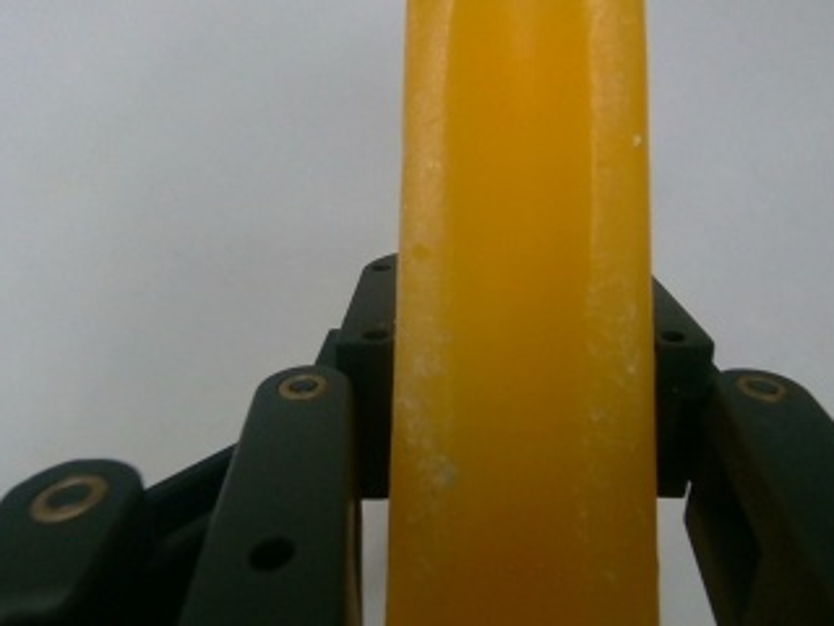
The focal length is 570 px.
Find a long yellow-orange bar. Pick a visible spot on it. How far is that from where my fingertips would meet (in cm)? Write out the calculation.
Where the fingertips would meet: at (514, 323), depth ≈ 11.2 cm
Long yellow-orange bar: at (522, 462), depth ≈ 7.0 cm
Forward = object depth - fingertip depth = 7.0 - 11.2 = -4.2 cm
Right of the fingertips ≈ -0.3 cm
Down from the fingertips ≈ 1.7 cm
Straight-line distance = √(forward² + right² + down²) = √((-4.2)² + (-0.3)² + 1.7²) = 4.5 cm
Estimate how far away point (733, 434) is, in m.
0.07
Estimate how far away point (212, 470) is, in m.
0.07
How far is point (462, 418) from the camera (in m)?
0.07
